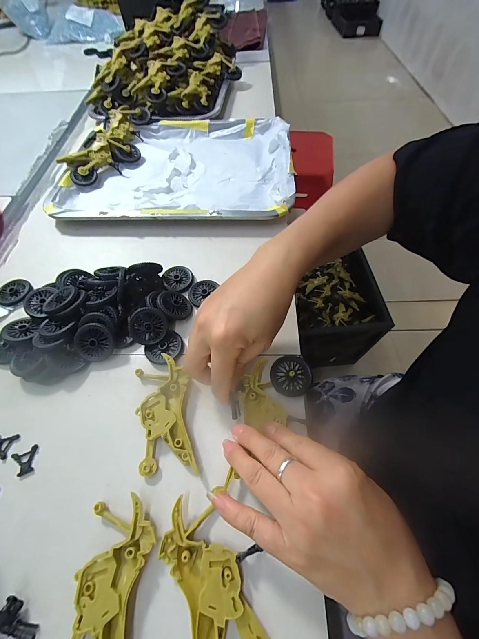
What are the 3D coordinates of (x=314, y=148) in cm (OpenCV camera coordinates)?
(28.9, -65.9, 104.0)

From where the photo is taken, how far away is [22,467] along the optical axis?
0.741 feet

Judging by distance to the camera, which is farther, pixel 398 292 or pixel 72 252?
pixel 398 292

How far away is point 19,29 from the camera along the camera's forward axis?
89.1 cm

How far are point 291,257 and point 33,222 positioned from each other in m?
0.40

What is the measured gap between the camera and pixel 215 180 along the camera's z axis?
1.405 ft

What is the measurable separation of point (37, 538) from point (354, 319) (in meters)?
0.89

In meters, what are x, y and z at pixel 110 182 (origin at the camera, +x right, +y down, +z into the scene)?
(-0.207, -0.220, 0.433)

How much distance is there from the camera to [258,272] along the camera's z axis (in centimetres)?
21.4

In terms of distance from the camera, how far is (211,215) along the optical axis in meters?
0.35

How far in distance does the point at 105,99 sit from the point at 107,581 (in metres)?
0.72

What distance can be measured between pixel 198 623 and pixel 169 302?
244 millimetres

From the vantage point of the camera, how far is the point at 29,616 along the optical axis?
7.02 inches

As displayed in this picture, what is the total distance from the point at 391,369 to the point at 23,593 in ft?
4.32

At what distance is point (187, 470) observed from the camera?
222 mm

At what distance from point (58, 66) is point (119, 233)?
41.85 inches

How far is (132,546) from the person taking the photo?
189 mm

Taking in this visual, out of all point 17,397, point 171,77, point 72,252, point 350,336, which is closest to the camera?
point 17,397

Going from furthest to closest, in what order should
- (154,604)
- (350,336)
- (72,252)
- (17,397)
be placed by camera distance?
(350,336), (72,252), (17,397), (154,604)

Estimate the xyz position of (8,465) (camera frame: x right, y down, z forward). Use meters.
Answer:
(-0.194, 0.123, 0.227)

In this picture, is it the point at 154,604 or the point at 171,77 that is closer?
the point at 154,604

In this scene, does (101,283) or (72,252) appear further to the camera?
(72,252)

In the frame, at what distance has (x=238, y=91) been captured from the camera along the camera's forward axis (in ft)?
2.00
